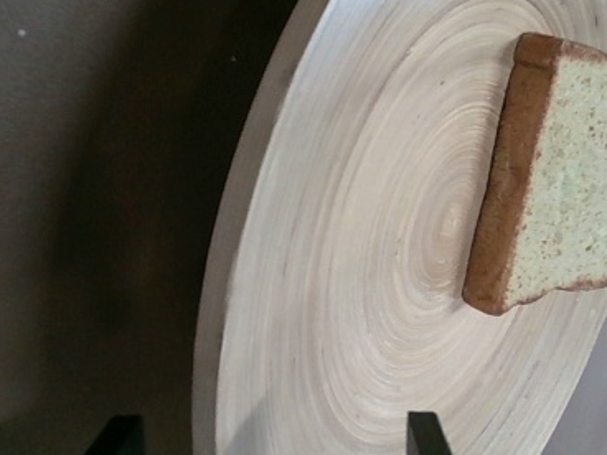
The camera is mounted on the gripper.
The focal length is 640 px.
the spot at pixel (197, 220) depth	169 mm.
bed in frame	NO.
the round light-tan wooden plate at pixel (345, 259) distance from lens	198 mm.
